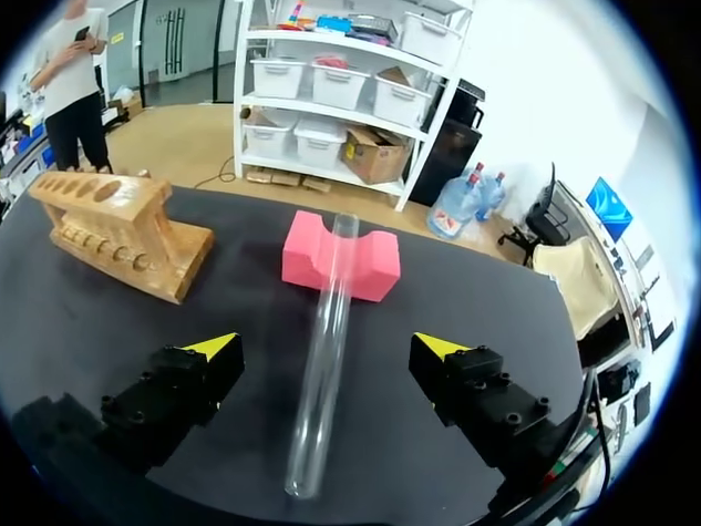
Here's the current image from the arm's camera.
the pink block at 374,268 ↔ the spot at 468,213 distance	143 centimetres
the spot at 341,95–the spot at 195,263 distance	121 centimetres
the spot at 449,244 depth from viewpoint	26 centimetres
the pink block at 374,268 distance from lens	16 centimetres
